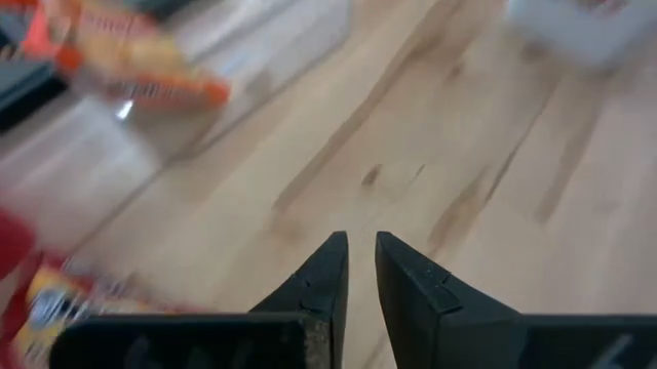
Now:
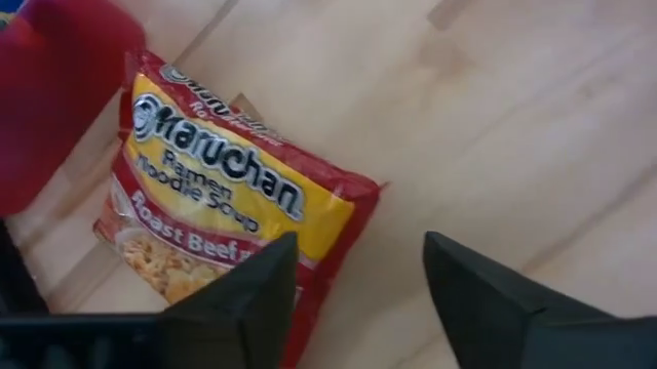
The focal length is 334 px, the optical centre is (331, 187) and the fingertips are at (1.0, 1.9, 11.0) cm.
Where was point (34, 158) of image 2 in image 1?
out of view
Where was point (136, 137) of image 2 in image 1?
[31, 328]
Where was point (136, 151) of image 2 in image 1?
[28, 340]
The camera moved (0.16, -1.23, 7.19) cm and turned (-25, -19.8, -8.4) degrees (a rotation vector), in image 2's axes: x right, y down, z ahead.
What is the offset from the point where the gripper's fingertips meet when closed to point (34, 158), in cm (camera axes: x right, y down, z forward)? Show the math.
Same point in image 1: out of view, so can't triangulate
Depth by eye ≈ 20.8 cm
Right of the camera ≈ -18.8 cm
Down from the camera ≈ -1.9 cm
From the fingertips = (right, down, depth) − fingertips = (-18.8, -1.9, 20.8) − (1.0, 1.9, 11.0) = (-19.8, -3.8, 9.8) cm
Would closing now pinch that exact spot? no
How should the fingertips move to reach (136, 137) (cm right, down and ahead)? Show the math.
Same point in image 1: (31, 328)
Lens distortion: small
Without the rotation = (31, 328) rotated by (25, 19.8, 8.4) degrees = (201, 136)
Shift in x = 201 − 136 = 65 px
Pixels from centre = 201 − 331 = -130 px
Depth = (focal length × move right − pixels from centre × move ahead) / shift = (334 × 0.16 − (-130) × 7.19) / 65 = (53.44 − (-934.7)) / 65 = 988.14 / 65 = 15.2 cm
Right of the camera = (x − centre x) × depth / focal length = (136 − 331) × 15.2 / 334 = -8.9 cm
Down from the camera = (y − centre y) × depth / focal length = (137 − 187) × 15.2 / 334 = -2.3 cm
From the fingertips = (right, down, depth) − fingertips = (-8.9, -2.3, 15.2) − (1.0, 1.9, 11.0) = (-9.9, -4.2, 4.2) cm
Would closing now pinch that exact spot? no
